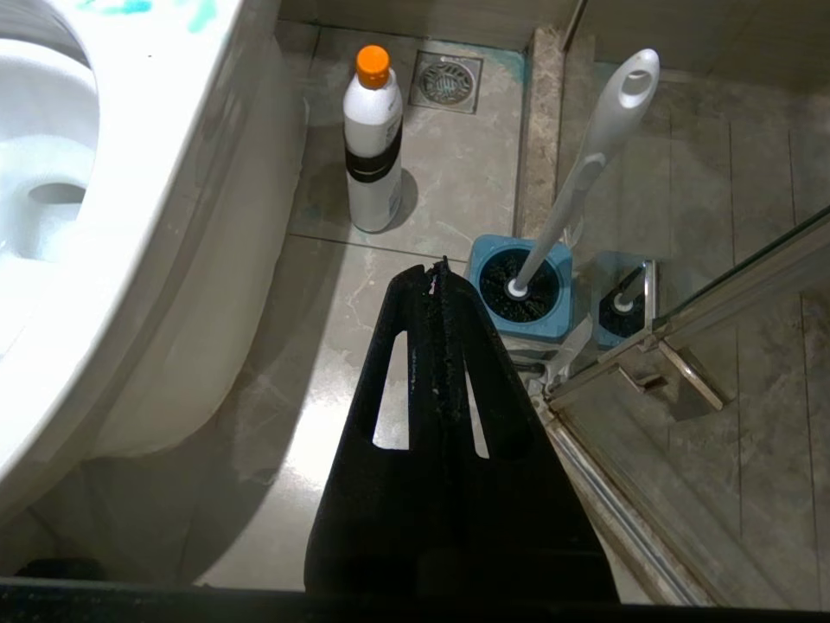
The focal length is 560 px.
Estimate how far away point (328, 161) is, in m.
0.785
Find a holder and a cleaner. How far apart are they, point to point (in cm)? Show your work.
Holder: pixel (520, 289), depth ≈ 56.2 cm
Cleaner: pixel (373, 143), depth ≈ 57.2 cm
Difference across the image ≈ 21.3 cm
Depth difference = 57.2 − 56.2 = 1.0 cm
Distance = √(difference across the image² + depth difference²) = √(21.3² + 1.0²) = 21.3 cm
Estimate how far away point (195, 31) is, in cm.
34.9
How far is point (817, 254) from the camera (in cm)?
23.0
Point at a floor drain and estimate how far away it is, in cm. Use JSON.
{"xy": [446, 81], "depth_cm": 84.2}
